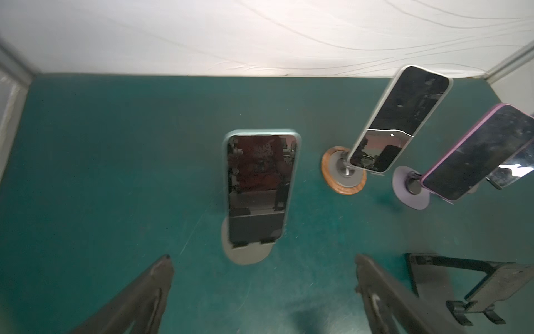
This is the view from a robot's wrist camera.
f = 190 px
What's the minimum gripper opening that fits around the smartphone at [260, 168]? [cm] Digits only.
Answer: 7.1
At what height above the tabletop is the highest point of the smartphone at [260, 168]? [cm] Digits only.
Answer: 18.0
